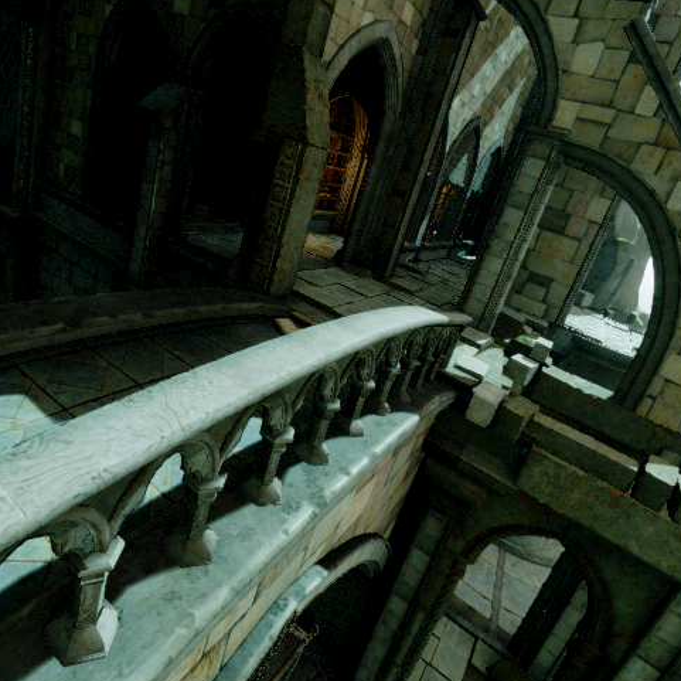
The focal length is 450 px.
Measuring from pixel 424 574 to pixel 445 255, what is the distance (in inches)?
543

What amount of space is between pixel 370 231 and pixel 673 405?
7.86 meters

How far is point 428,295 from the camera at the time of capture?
1236 cm

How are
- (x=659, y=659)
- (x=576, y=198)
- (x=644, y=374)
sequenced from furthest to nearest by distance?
(x=576, y=198), (x=644, y=374), (x=659, y=659)

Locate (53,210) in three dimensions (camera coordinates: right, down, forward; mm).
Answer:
(-8020, -3673, 12349)

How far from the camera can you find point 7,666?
2.28m

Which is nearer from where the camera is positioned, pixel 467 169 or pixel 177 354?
pixel 177 354

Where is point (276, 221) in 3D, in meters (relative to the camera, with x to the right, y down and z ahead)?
(-1.21, -2.29, 8.45)

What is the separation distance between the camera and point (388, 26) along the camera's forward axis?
9.05 m

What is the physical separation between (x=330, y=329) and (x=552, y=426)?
4929mm

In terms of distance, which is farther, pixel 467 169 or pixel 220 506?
pixel 467 169

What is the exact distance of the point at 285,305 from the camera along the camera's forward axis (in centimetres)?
885

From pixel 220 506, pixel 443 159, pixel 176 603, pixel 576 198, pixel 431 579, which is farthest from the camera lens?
pixel 443 159

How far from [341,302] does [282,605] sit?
626cm

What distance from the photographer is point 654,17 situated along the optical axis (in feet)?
37.1

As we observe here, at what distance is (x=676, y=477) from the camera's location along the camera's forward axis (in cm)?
653

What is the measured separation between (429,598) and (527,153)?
9.22 m

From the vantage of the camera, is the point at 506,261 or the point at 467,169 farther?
the point at 467,169

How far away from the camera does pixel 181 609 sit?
2.69 m

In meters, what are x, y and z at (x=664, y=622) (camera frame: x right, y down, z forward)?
(4.57, 3.93, 6.75)

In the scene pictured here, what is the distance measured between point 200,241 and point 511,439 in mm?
8426

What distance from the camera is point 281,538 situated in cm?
329

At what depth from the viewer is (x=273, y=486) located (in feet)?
11.7
